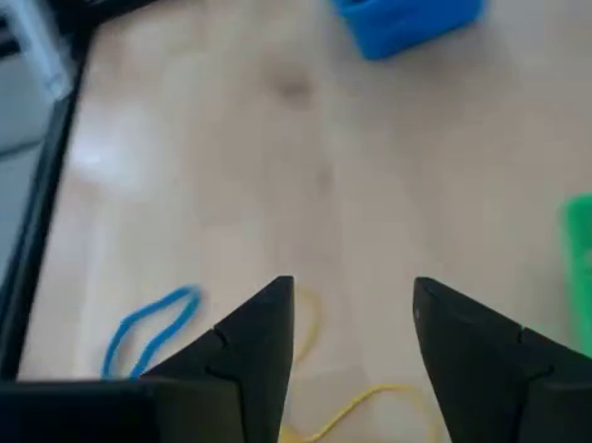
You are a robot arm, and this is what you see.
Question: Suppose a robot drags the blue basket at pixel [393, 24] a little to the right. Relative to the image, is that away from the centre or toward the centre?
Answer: Away from the centre.

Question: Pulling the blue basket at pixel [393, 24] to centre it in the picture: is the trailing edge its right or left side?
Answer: Right.

